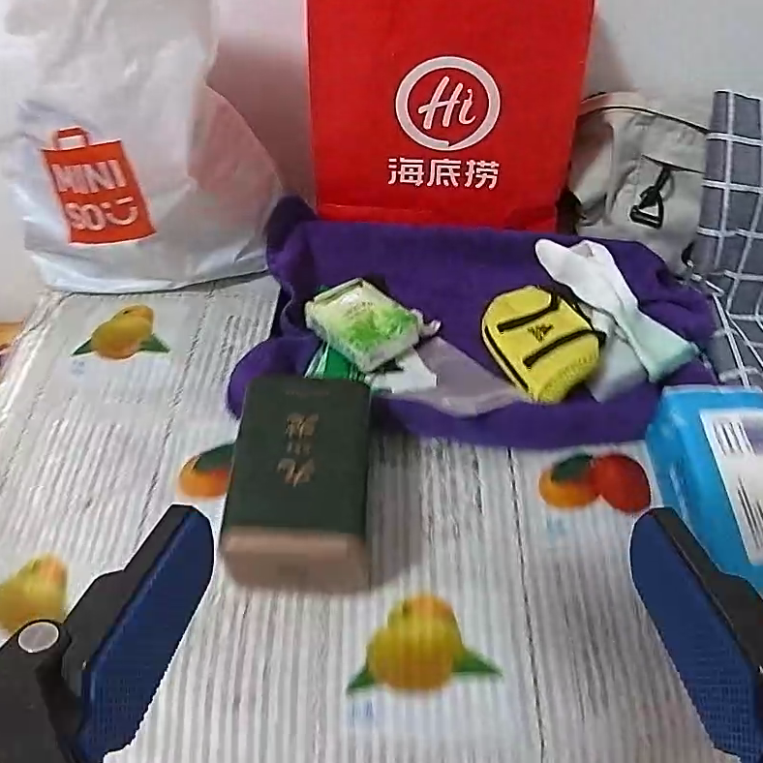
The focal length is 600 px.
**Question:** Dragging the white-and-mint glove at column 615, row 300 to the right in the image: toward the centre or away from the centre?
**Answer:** away from the centre

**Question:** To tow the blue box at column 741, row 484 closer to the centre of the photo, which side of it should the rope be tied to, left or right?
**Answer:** left

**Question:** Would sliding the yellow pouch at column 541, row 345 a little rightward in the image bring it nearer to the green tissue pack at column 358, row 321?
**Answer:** no

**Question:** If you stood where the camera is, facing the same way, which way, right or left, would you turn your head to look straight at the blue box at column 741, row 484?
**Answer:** right

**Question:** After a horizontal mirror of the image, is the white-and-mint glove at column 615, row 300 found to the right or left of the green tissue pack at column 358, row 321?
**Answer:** left

